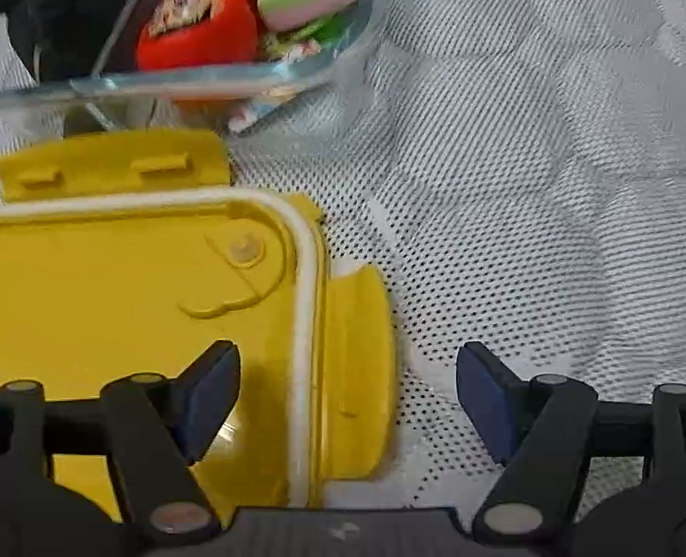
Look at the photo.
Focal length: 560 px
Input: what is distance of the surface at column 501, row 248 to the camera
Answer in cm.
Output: 18.5
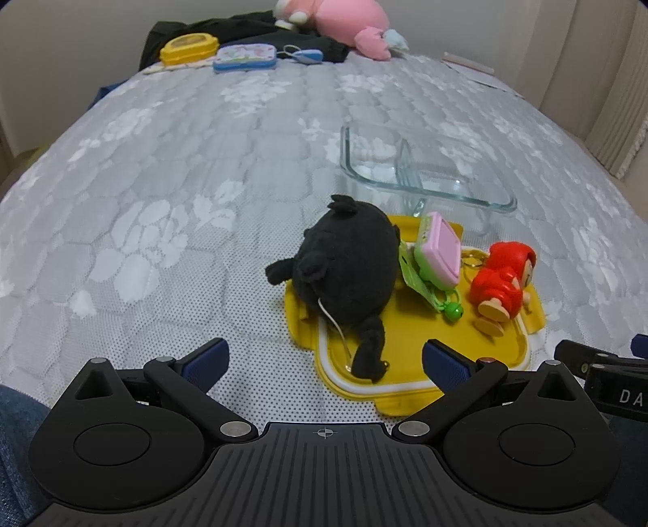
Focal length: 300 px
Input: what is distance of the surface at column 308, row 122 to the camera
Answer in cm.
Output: 41.2
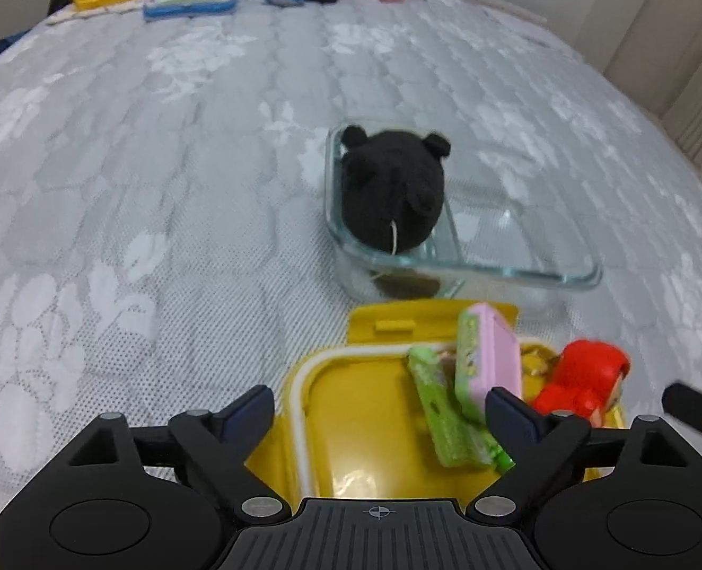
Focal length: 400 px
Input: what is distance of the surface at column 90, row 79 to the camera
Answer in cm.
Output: 32.8
